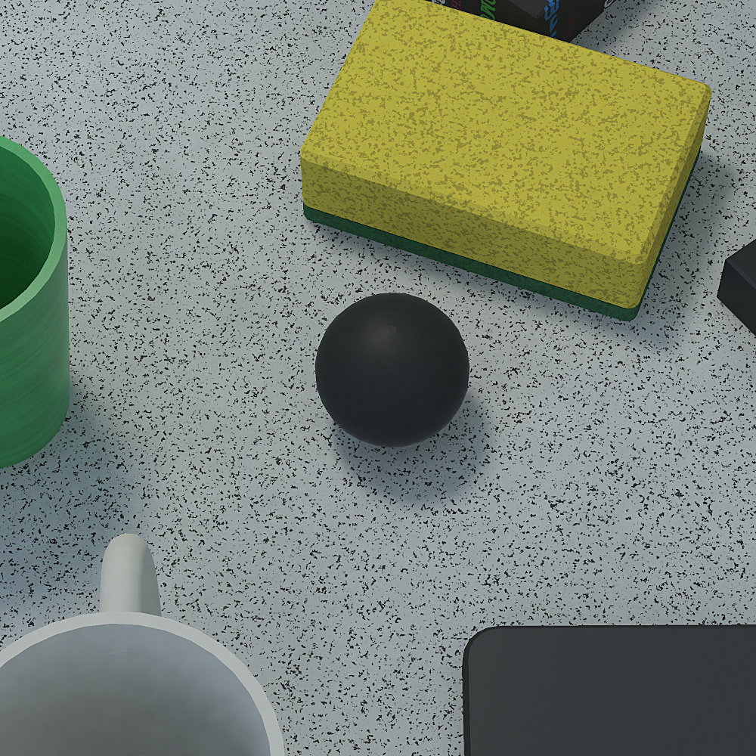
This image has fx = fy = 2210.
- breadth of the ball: 4.2 cm.
